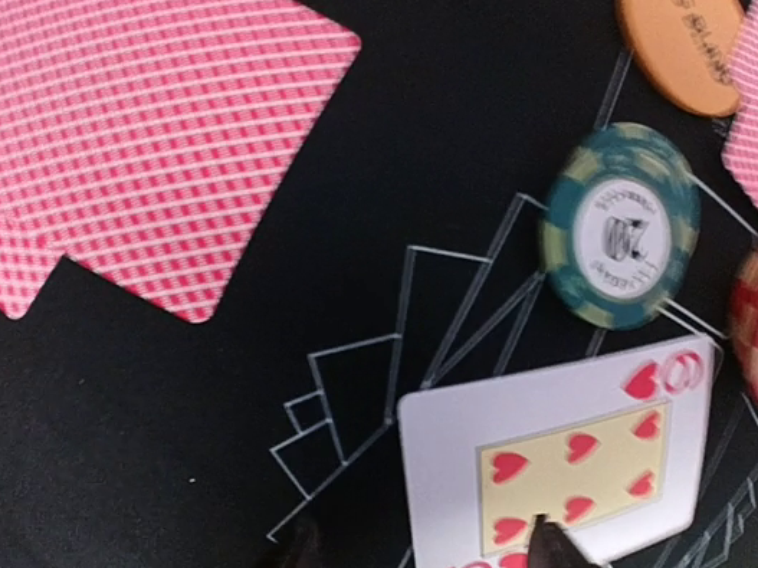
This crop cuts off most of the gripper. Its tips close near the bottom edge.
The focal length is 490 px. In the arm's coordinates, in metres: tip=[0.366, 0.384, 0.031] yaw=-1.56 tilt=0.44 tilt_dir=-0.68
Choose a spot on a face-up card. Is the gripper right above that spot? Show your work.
Face-up card: at (590, 443)
Spot straight below the gripper: (412, 524)
Gap right in the image: about 0.045 m
Gap up in the image: about 0.014 m
Image right, in the arm's axes = (cos(yaw), sin(yaw)) = (cos(-1.56), sin(-1.56)) = (0.011, -1.000)
Image up, in the arm's axes = (-sin(yaw), cos(yaw)) = (1.000, 0.011)
Move = gap right * image right + gap up * image up = 0.045 * (0.011, -1.000) + 0.014 * (1.000, 0.011) = (0.014, -0.045) m
Goal = tip + move = (0.366, 0.384) + (0.014, -0.045) = (0.380, 0.339) m
Length of the move = sqrt(0.014^2 + (-0.045)^2) = 0.047 m
Lined up (within 0.02 m)? 0.047 >= 0.02, so no
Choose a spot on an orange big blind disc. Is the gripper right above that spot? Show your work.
Orange big blind disc: at (681, 12)
Spot straight below the gripper: (412, 524)
Gap right in the image: about 0.071 m
Gap up in the image: about 0.124 m
Image right, in the arm's axes = (cos(yaw), sin(yaw)) = (cos(-1.56), sin(-1.56)) = (0.011, -1.000)
Image up, in the arm's axes = (-sin(yaw), cos(yaw)) = (1.000, 0.011)
Move = gap right * image right + gap up * image up = 0.071 * (0.011, -1.000) + 0.124 * (1.000, 0.011) = (0.125, -0.070) m
Goal = tip + move = (0.366, 0.384) + (0.125, -0.070) = (0.491, 0.314) m
Length of the move = sqrt(0.125^2 + (-0.070)^2) = 0.143 m
Lined up (within 0.02 m)? 0.143 >= 0.02, so no
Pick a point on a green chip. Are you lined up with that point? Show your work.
Green chip: at (619, 232)
Spot straight below the gripper: (412, 524)
Gap right in the image: about 0.044 m
Gap up in the image: about 0.065 m
Image right, in the arm's axes = (cos(yaw), sin(yaw)) = (cos(-1.56), sin(-1.56)) = (0.011, -1.000)
Image up, in the arm's axes = (-sin(yaw), cos(yaw)) = (1.000, 0.011)
Move = gap right * image right + gap up * image up = 0.044 * (0.011, -1.000) + 0.065 * (1.000, 0.011) = (0.065, -0.043) m
Goal = tip + move = (0.366, 0.384) + (0.065, -0.043) = (0.431, 0.341) m
Length of the move = sqrt(0.065^2 + (-0.043)^2) = 0.078 m
Lined up (within 0.02 m)? 0.078 >= 0.02, so no
